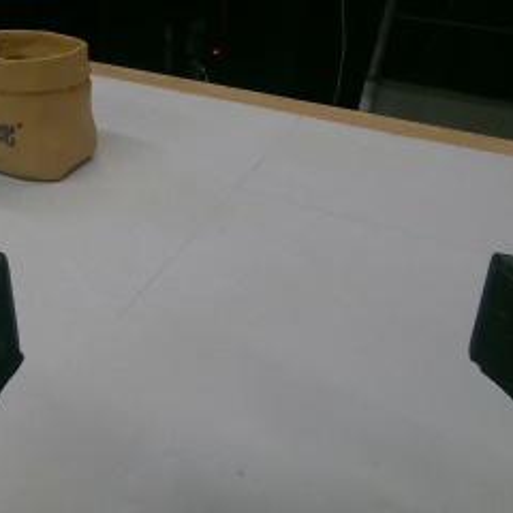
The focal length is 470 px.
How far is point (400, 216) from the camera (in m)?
0.280
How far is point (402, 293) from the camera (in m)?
0.223
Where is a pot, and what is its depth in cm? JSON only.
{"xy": [28, 101], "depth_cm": 26.8}
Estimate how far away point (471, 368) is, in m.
0.188
